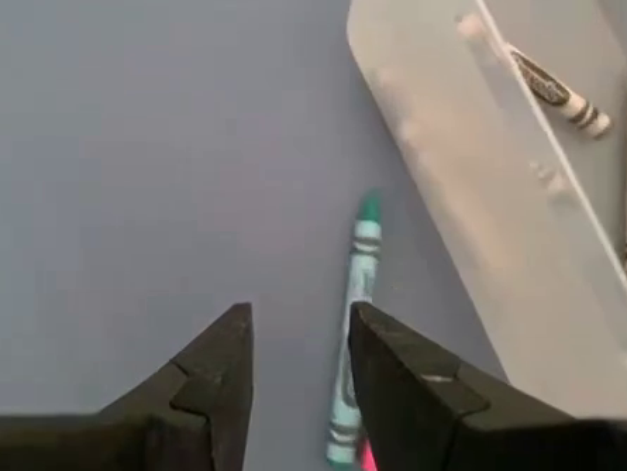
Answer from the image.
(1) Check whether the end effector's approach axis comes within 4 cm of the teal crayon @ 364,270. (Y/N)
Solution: Y
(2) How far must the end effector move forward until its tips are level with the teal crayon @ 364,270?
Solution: approximately 4.7 cm
